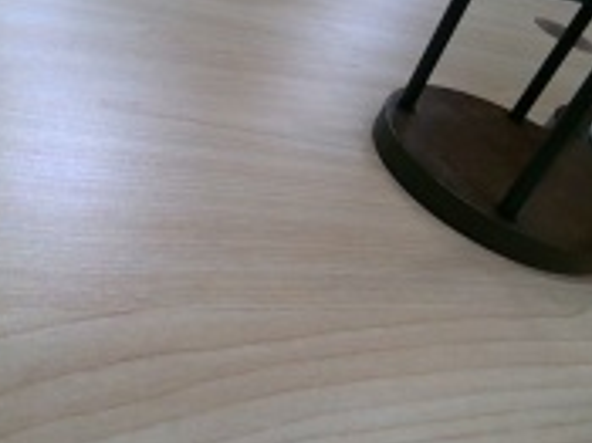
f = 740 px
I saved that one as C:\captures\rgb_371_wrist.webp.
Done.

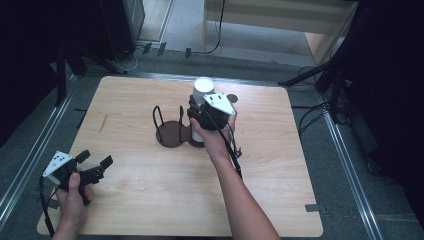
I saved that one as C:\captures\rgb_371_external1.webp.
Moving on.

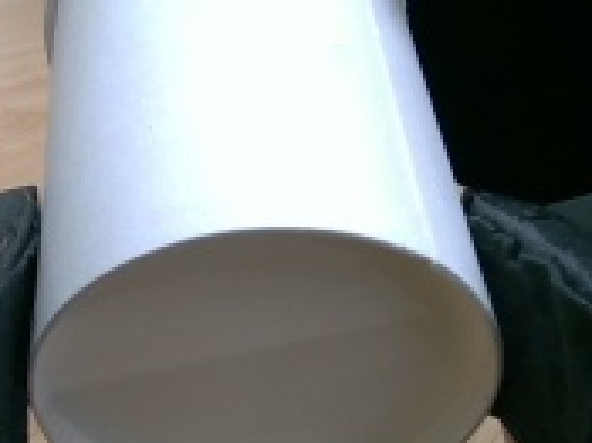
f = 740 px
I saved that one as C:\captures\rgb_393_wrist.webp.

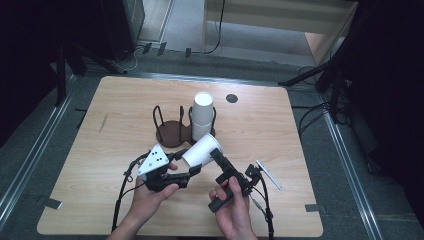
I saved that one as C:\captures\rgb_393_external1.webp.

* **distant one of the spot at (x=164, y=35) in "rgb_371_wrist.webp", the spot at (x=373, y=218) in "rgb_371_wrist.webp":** the spot at (x=164, y=35) in "rgb_371_wrist.webp"
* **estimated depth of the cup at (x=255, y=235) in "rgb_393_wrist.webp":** 7cm
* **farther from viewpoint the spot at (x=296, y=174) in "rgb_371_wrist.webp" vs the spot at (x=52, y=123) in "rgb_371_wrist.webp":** the spot at (x=296, y=174) in "rgb_371_wrist.webp"
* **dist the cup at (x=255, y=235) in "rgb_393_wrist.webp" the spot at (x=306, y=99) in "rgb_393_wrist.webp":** 2cm
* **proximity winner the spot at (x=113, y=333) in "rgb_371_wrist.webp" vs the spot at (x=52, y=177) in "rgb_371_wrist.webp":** the spot at (x=113, y=333) in "rgb_371_wrist.webp"
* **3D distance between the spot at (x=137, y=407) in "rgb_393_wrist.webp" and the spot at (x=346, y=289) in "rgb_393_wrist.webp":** 3cm
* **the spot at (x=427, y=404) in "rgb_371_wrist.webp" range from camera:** 19cm
